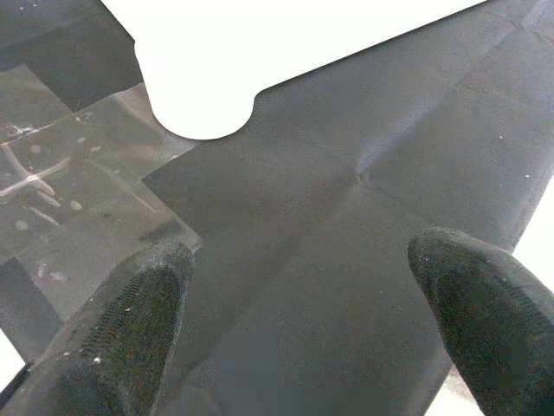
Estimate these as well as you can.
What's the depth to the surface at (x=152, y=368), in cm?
7.0 cm
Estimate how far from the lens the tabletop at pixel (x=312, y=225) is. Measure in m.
0.196 m
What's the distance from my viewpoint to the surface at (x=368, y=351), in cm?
16.5 cm
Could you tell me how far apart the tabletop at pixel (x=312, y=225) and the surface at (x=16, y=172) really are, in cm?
15.9 cm
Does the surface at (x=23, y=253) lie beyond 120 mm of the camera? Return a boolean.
true
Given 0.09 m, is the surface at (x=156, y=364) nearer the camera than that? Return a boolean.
true
